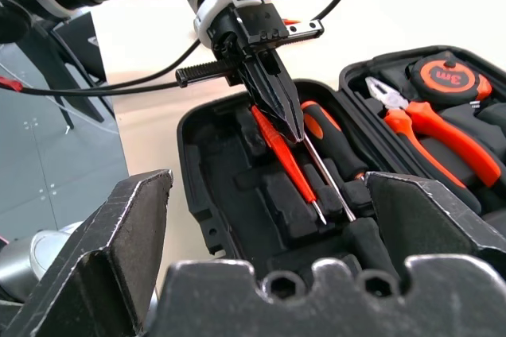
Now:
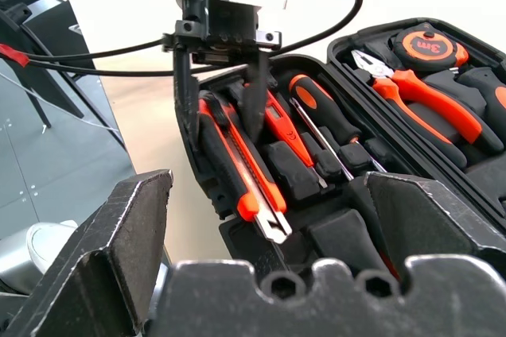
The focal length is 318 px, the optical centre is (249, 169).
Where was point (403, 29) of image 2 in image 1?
[423, 56]
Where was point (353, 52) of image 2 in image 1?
[367, 79]
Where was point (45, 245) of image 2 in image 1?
[46, 254]
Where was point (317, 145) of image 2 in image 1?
[320, 179]
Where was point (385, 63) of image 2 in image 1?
[400, 94]
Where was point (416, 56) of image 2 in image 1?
[434, 87]
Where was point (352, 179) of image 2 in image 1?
[353, 220]
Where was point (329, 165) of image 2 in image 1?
[330, 203]
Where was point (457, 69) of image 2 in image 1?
[478, 103]
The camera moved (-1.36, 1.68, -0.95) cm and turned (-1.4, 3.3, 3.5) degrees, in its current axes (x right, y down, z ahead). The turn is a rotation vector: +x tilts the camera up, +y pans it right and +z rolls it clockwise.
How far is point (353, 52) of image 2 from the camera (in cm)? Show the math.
In image 1: (367, 79)
Lens distortion: small
Corrected for the turn = (367, 79) rotated by (1.4, -3.3, -3.5) degrees = (342, 66)
Shift in y = 66 - 52 = 14 px
Pixels from centre = 66 - 169 = -103 px
Depth = (focal length × move down - pixels from centre × move ahead) / shift = (318 × 1.68 - (-103) × (-0.95)) / 14 = (534.24 - 97.85) / 14 = 436.39 / 14 = 31.2 cm
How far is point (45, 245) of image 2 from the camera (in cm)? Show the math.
In image 1: (46, 254)
Lens distortion: small
Corrected for the turn = (46, 254) rotated by (1.4, -3.3, -3.5) degrees = (26, 262)
Shift in x = 26 - 45 = -19 px
Pixels from centre = 26 - 249 = -223 px
Depth = (focal length × move right - pixels from centre × move ahead) / shift = (318 × (-1.36) - (-223) × (-0.95)) / (-19) = (-432.48 - 211.85) / (-19) = -644.33 / (-19) = 33.9 cm
